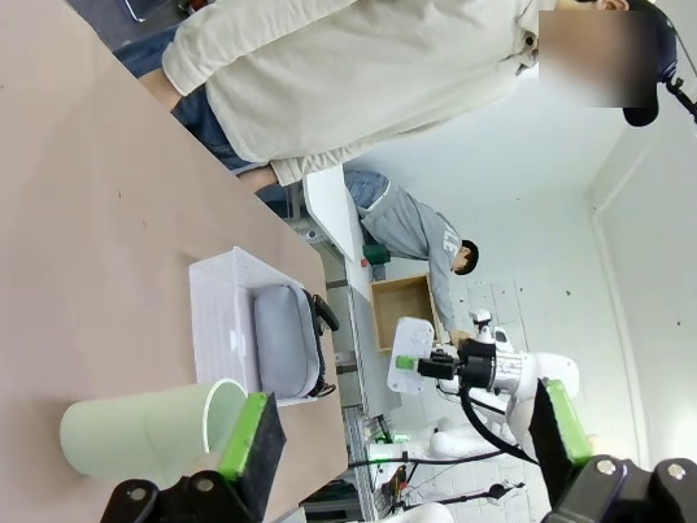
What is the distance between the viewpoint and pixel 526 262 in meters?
3.47

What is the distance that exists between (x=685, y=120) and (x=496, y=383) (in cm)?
208.1

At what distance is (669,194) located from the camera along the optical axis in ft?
7.34

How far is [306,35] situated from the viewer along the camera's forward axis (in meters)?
0.68

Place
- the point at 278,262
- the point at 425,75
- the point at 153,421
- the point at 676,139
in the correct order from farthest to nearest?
the point at 676,139 → the point at 278,262 → the point at 425,75 → the point at 153,421

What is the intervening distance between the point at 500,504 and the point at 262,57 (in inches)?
137.68

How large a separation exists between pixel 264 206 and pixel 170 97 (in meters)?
0.32

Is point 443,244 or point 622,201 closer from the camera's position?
point 443,244

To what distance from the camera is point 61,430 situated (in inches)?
12.95

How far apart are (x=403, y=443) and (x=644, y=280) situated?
1925 mm

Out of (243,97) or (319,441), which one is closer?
(243,97)

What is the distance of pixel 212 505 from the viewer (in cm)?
8.7

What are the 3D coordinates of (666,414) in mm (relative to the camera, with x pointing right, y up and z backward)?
(2056, -1014, -2457)

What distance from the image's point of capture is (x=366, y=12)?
0.65 metres

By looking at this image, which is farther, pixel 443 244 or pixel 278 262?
pixel 443 244

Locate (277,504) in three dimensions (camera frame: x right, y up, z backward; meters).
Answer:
(-0.121, -0.399, -0.699)

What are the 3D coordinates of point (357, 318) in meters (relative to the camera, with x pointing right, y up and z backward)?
(0.039, -0.252, -2.067)

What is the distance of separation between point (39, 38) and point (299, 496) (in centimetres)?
81.1

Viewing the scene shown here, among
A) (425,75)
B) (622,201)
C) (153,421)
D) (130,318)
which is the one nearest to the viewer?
(153,421)

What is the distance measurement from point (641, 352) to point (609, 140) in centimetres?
150.7

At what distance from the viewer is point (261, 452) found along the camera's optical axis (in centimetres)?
11.4

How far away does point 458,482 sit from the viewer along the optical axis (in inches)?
117.66

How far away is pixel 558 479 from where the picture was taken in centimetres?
9.8
